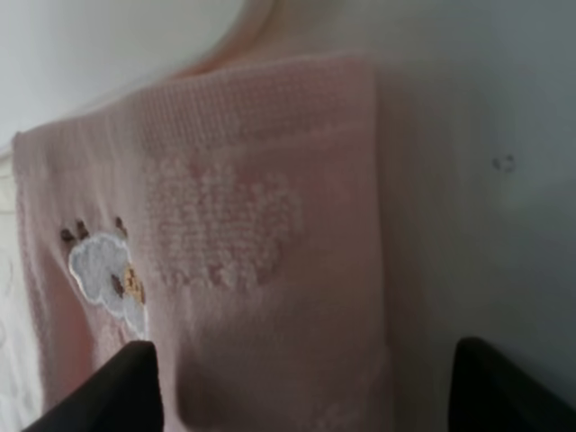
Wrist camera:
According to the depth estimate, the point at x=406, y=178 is 120mm from the camera.
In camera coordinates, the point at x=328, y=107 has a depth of 102mm.
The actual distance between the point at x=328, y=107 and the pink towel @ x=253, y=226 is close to 27mm.
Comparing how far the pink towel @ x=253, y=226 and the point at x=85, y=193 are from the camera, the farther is the point at x=85, y=193.
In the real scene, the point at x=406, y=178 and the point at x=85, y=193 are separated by 81mm, point to point.
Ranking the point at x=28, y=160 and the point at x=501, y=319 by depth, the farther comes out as the point at x=28, y=160.
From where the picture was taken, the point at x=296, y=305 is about 106mm away.
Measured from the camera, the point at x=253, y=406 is 113mm away.
